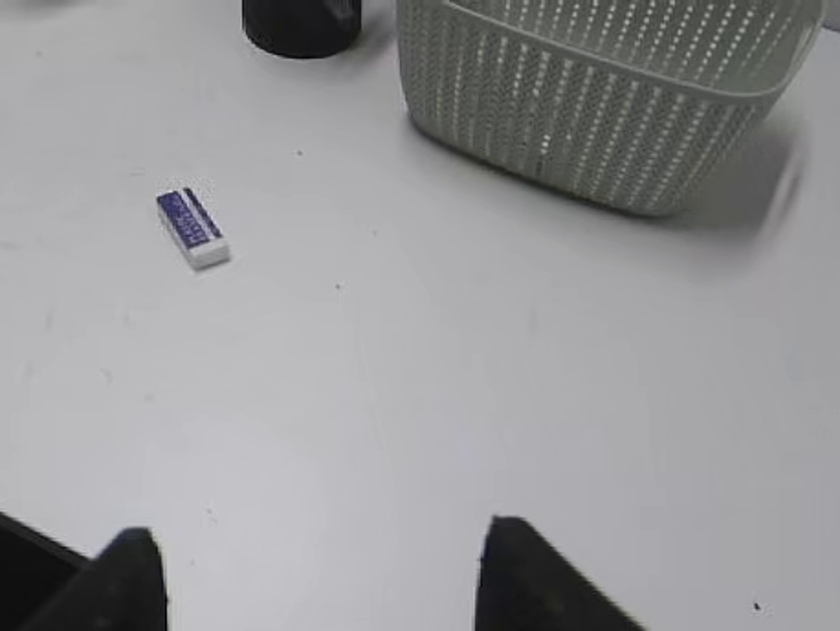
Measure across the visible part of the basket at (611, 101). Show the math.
Real size: about 18.5 cm
Edges: (409, 108), (771, 108)
Size in pixels = 771 - 409 = 362 px
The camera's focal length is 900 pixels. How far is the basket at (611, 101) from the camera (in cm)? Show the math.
Depth = focal length * real size / size in pixels = 900 * 18.5 / 362 = 46.0 cm
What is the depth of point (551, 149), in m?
0.476
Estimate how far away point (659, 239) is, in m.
0.485
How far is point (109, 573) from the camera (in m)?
0.101
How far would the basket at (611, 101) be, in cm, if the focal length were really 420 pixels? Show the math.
Depth = focal length * real size / size in pixels = 420 * 18.5 / 362 = 21.5 cm
